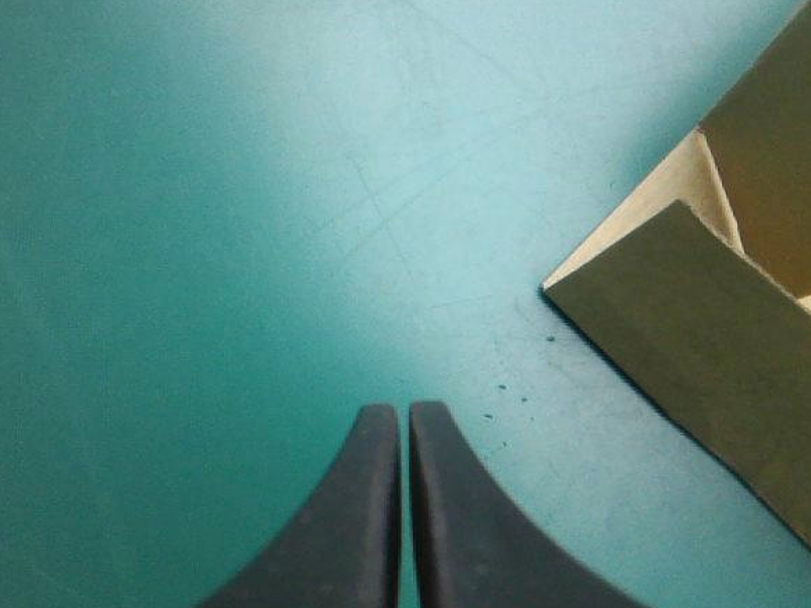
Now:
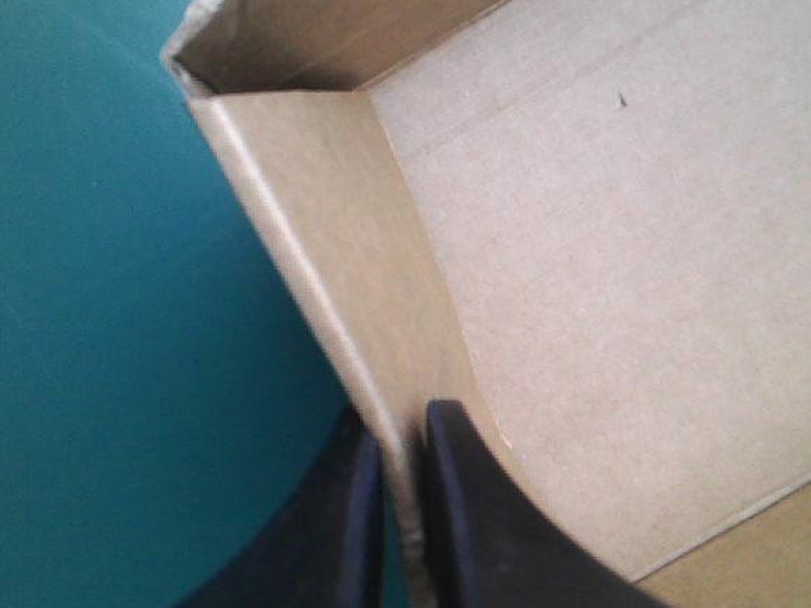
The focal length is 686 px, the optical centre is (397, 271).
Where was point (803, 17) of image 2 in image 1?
out of view
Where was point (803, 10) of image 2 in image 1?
out of view
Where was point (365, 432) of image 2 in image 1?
on the gripper
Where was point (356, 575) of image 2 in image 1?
on the gripper
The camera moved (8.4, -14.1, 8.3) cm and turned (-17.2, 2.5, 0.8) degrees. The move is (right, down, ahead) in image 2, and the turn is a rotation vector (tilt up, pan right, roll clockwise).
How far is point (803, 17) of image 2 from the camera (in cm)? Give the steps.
Match in image 1: out of view, so can't triangulate
Estimated depth ≈ 18.5 cm
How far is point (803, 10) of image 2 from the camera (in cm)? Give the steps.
Match in image 1: out of view, so can't triangulate
Estimated depth ≈ 18.5 cm
